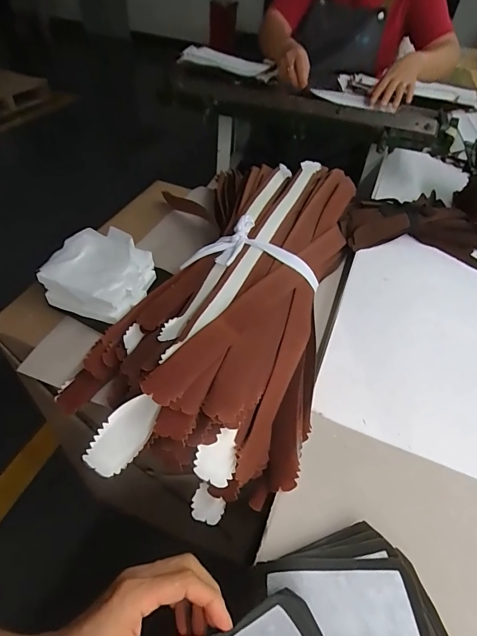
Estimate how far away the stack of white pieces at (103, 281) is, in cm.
55.0
